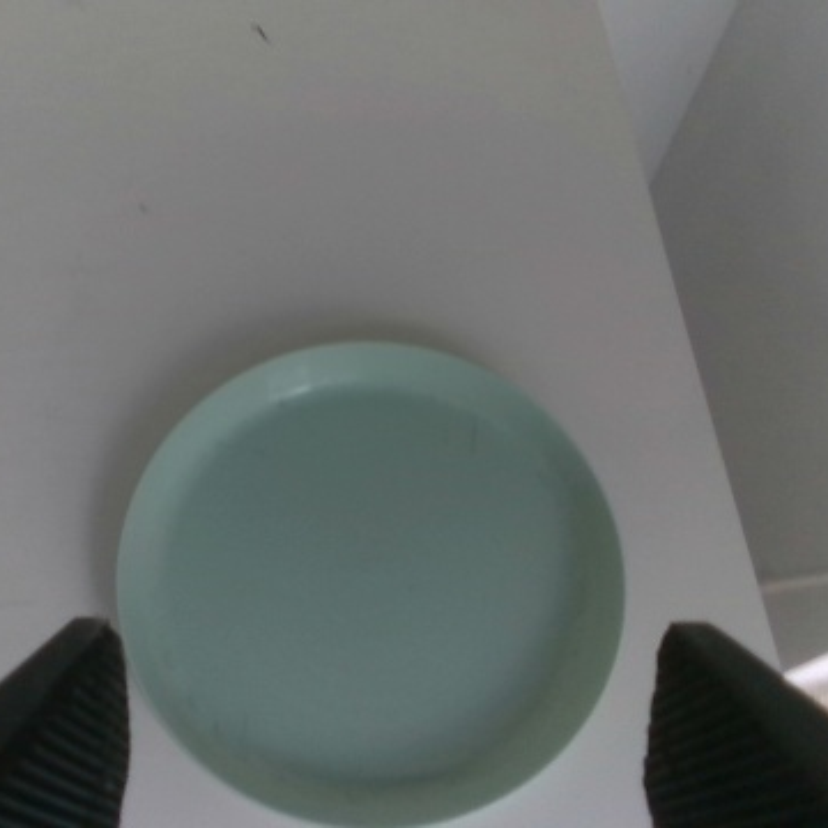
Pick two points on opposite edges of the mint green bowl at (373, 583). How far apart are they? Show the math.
Real size ≈ 19.0 cm
Opposite edges: (118, 585), (624, 585)
Size in pixels = 624 - 118 = 506 px
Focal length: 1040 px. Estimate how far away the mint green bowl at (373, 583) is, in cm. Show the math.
Depth = focal length × real size / size in pixels = 1040 × 19.0 / 506 = 39.1 cm
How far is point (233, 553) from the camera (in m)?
0.401
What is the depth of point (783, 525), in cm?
68.0
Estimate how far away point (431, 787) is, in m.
0.359
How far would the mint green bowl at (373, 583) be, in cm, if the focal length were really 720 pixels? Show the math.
Depth = focal length × real size / size in pixels = 720 × 19.0 / 506 = 27.0 cm
